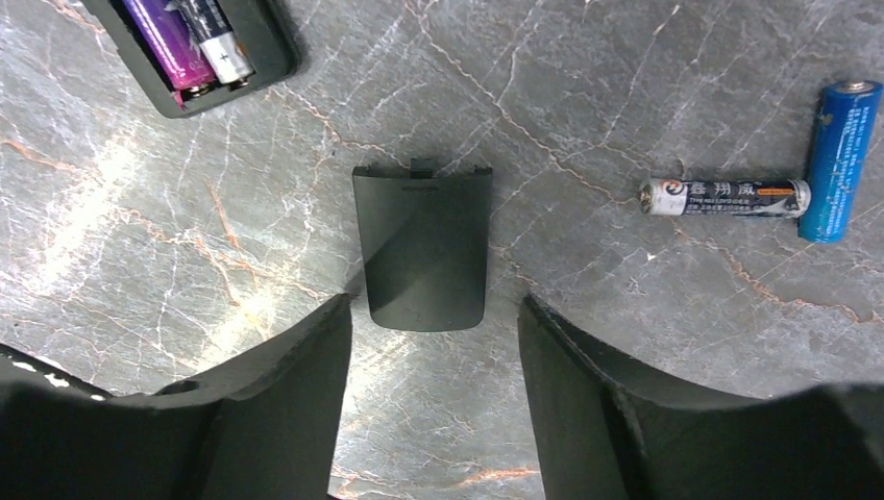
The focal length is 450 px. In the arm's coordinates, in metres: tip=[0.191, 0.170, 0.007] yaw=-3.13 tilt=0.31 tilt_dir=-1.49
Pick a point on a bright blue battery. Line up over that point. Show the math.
Bright blue battery: at (852, 98)
Going straight down, the gripper lands at: (434, 302)
Error right in the image ≈ 0.097 m
Error up in the image ≈ 0.069 m
Image right, in the arm's axes = (cos(yaw), sin(yaw)) = (cos(-3.13), sin(-3.13)) = (-1.000, -0.012)
Image up, in the arm's axes = (-sin(yaw), cos(yaw)) = (0.012, -1.000)
Move = error right × image right + error up × image up = 0.097 × (-1.000, -0.012) + 0.069 × (0.012, -1.000) = (-0.096, -0.070) m
Target = tip + move = (0.191, 0.170) + (-0.096, -0.070) = (0.095, 0.100) m
Length of the move = √((-0.096)² + (-0.070)²) = 0.119 m
Lined up before the move (within 0.02 m)? 0.119 ≥ 0.02, so no
